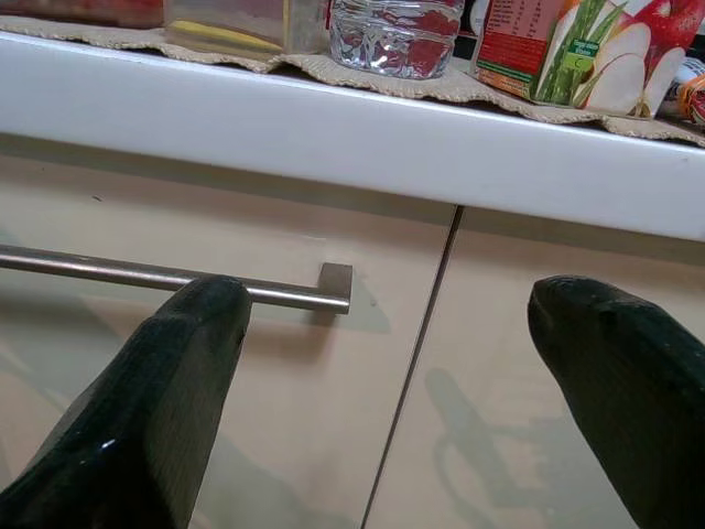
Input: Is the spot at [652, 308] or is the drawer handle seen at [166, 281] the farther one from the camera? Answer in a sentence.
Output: In this photo, of the spot at [652, 308] and the drawer handle seen at [166, 281], the more distant one is the drawer handle seen at [166, 281].
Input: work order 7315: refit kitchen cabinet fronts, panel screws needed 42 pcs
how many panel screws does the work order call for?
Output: it calls for 42 pcs of panel screws.
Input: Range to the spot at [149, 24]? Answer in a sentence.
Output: The scene depth at the spot at [149, 24] is 21.1 cm.
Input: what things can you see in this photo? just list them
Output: cabinet fronts, metal bar, white countertop, woven mat, clear containers, printed carton, two dark gripper fingers
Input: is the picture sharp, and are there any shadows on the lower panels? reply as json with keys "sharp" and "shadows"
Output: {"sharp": "fairly", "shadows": true}
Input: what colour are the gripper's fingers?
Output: they're a very dark, almost black green.
